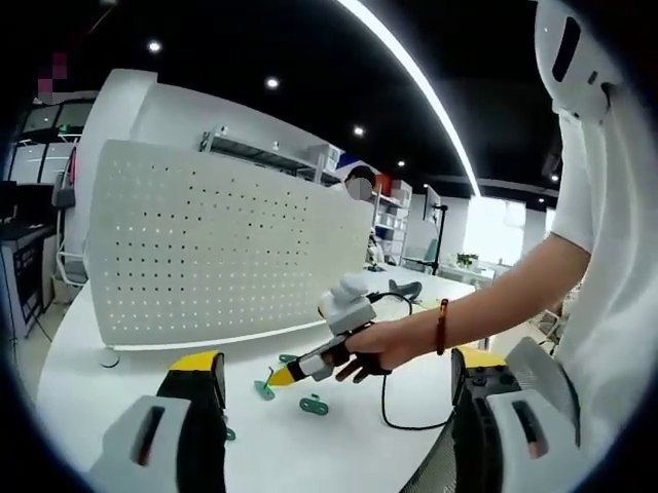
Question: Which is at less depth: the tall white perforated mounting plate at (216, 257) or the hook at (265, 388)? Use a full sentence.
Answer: The tall white perforated mounting plate at (216, 257) and the hook at (265, 388) differ in depth, and the closer of them is the hook.

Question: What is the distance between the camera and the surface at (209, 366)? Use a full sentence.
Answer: The range from the camera to the surface at (209, 366) is 8.2 centimetres.

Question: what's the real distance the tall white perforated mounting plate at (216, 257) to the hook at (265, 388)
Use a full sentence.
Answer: As the crow flies, the tall white perforated mounting plate at (216, 257) to the hook at (265, 388) is 24.8 centimetres.

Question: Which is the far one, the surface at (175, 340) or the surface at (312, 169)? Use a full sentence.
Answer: When the surface at (175, 340) and the surface at (312, 169) are compared by camera distance, the farther is the surface at (312, 169).

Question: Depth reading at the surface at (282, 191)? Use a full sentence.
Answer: In camera coordinates, the surface at (282, 191) has a depth of 43.5 centimetres.

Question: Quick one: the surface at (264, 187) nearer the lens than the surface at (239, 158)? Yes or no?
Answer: yes

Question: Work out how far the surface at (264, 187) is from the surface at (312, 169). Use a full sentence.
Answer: Between the surface at (264, 187) and the surface at (312, 169), the distance is 283.4 centimetres.

